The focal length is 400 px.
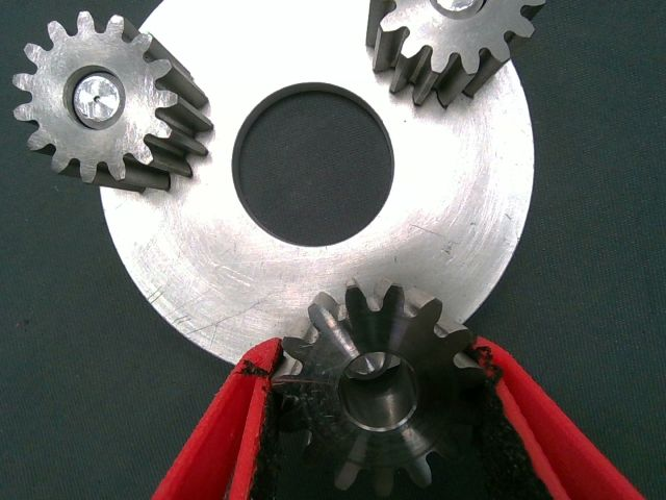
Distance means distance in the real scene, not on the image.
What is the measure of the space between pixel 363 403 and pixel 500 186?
0.083 meters

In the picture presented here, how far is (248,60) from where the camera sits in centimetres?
12.7

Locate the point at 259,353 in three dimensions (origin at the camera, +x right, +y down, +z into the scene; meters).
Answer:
(-0.017, 0.023, 0.085)

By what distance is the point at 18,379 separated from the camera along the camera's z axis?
5.56 inches

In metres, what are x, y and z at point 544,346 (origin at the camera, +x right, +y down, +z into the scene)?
(0.071, 0.035, 0.138)

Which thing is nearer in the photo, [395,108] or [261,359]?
[261,359]

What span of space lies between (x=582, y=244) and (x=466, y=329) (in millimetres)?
84

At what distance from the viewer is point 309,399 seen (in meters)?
0.077

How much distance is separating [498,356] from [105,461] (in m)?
0.142

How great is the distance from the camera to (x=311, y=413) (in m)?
0.077

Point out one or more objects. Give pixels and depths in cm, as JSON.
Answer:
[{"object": "round silver plate", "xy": [467, 208], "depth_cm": 12.8}, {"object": "smaller gear", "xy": [380, 391], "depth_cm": 8.6}]

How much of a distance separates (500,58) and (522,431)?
8.4 cm

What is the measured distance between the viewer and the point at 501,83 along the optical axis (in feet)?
0.415

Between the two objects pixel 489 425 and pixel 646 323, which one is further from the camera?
pixel 646 323

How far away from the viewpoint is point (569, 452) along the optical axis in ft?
0.211

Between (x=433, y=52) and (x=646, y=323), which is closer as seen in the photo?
(x=433, y=52)

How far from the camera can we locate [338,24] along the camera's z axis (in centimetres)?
12.6

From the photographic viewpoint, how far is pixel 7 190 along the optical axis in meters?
0.138
